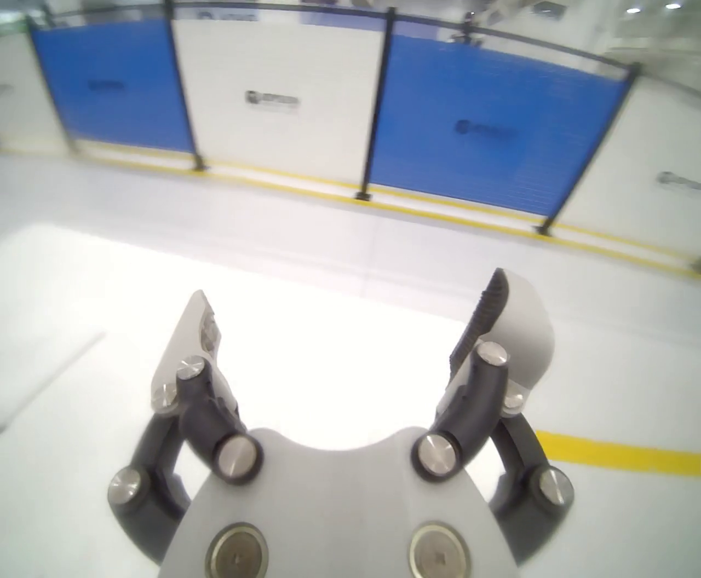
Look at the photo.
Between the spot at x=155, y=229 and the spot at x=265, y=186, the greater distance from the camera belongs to the spot at x=265, y=186.
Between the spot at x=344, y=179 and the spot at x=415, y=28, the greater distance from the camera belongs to the spot at x=344, y=179.
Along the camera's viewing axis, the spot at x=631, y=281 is 1.61 m out.
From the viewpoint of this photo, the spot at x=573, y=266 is 1.67 m away.
